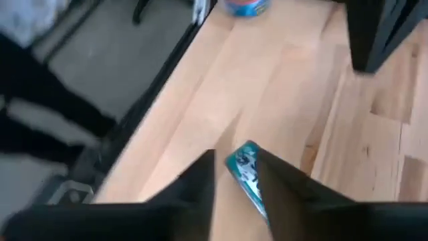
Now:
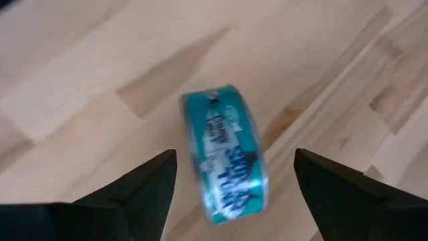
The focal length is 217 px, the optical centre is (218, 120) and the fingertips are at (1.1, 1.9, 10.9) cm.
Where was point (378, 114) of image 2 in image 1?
[382, 115]
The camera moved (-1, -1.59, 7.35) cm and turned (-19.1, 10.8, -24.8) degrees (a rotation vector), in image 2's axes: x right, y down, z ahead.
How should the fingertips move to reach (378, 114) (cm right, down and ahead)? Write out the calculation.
In image 1: (382, 115)
Lens distortion: small
With the camera's turn undone = (382, 115) rotated by (19.1, -10.8, 24.8) degrees = (331, 103)
Shift in x = 331 − 378 = -47 px
Pixels from centre = 331 − 218 = 113 px
Depth = (focal length × move right − pixels from centre × move ahead) ÷ shift = (217 × (-1) − 113 × 7.35) ÷ (-47) = (-217 − 830.55) ÷ (-47) = -1047.55 ÷ (-47) = 22.3 cm
Right of the camera ≈ 16.6 cm
Down from the camera ≈ -0.7 cm
From the fingertips = (right, down, depth) − fingertips = (16.6, -0.7, 22.3) − (1.1, 1.9, 10.9) = (15.5, -2.6, 11.4) cm
If I closed now, would that point be between the fingertips? no
